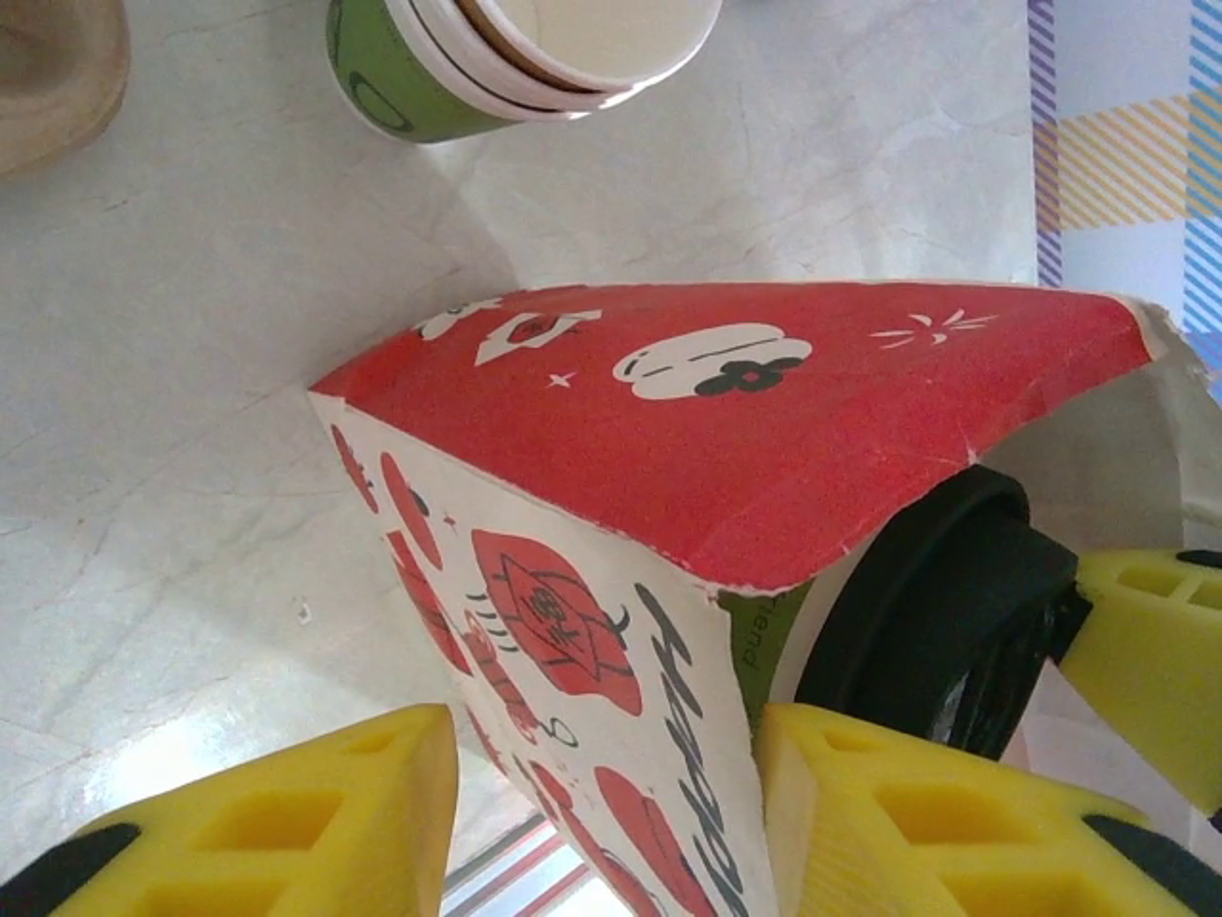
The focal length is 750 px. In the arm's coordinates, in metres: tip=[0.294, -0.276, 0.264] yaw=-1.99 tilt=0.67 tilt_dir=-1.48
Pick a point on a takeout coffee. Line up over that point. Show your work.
Takeout coffee: at (768, 646)
Where the gripper would land: (243, 479)
Error right in the image ≈ 0.054 m
Error up in the image ≈ -0.008 m
Image right, in the arm's axes = (cos(yaw), sin(yaw)) = (cos(-1.99), sin(-1.99)) = (-0.407, -0.913)
Image up, in the arm's axes = (-sin(yaw), cos(yaw)) = (0.913, -0.407)
Move = error right × image right + error up × image up = 0.054 × (-0.407, -0.913) + (-0.008) × (0.913, -0.407) = (-0.029, -0.046) m
Target = tip + move = (0.294, -0.276) + (-0.029, -0.046) = (0.265, -0.322) m
Length of the move = √((-0.029)² + (-0.046)²) = 0.054 m
Already lined up (within 0.02 m)? 0.054 ≥ 0.02, so no
